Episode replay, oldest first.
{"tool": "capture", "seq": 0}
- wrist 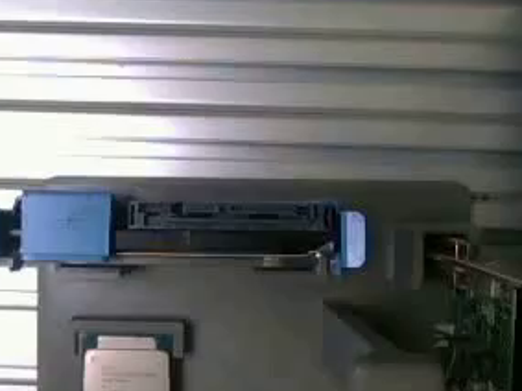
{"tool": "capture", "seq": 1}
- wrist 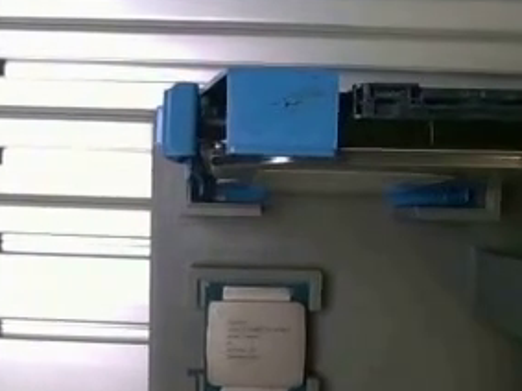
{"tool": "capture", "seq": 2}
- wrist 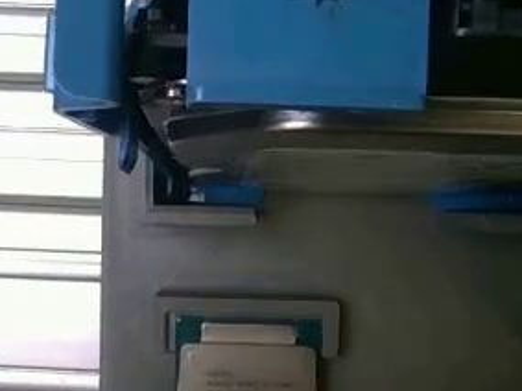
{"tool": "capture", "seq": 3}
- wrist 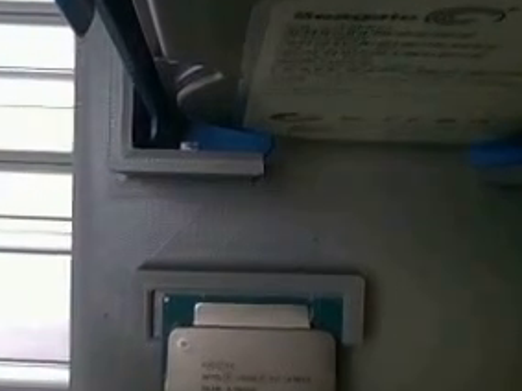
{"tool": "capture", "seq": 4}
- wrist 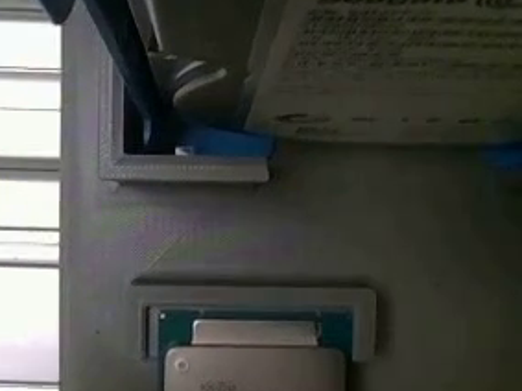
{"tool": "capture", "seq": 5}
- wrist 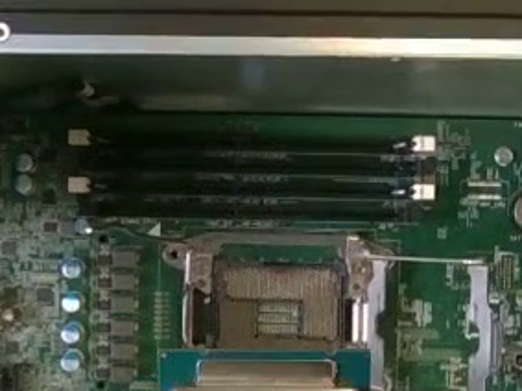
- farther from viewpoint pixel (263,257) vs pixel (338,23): Pixel (263,257)
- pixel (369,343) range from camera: 317 mm
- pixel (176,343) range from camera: 323 mm
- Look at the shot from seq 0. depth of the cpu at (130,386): 346 mm
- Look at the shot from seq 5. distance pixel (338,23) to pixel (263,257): 163 mm
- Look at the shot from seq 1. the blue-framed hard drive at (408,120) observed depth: 177 mm
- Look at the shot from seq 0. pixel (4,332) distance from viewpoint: 364 mm
